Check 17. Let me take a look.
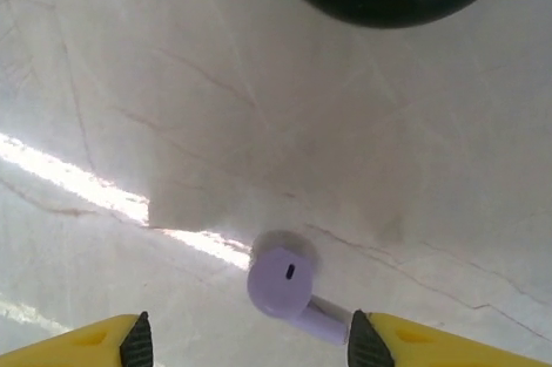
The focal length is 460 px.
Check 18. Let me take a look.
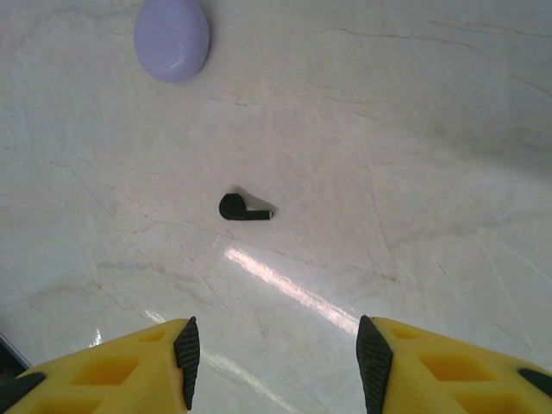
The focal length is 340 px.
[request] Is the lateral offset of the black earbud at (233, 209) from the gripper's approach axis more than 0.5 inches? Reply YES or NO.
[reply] YES.
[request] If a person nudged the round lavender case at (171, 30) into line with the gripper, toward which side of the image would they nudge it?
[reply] Right.
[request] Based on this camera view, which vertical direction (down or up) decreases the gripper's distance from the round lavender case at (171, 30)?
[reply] Up.
